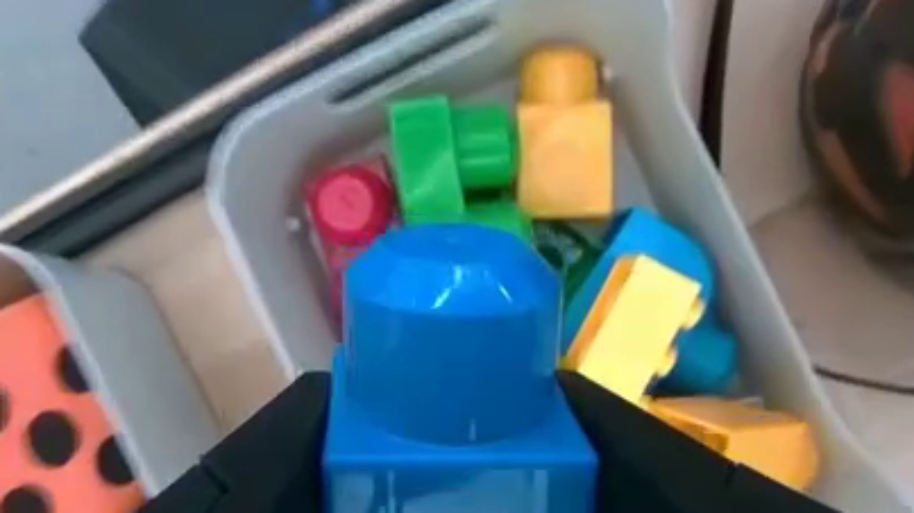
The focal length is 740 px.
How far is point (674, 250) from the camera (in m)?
0.232
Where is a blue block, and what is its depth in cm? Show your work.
Position in the image: (461, 461)
Opposite edges: (325, 448), (588, 444)
Span in pixels = sqrt((588 - 325)^2 + (448 - 444)^2) = 263 px
Real span: about 2.9 cm
Depth = focal length * real span / span in pixels = 740 * 2.9 / 263 = 8.2 cm
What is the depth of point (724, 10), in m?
0.268
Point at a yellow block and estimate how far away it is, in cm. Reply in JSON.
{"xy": [763, 439], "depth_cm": 21.5}
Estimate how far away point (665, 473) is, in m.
0.072
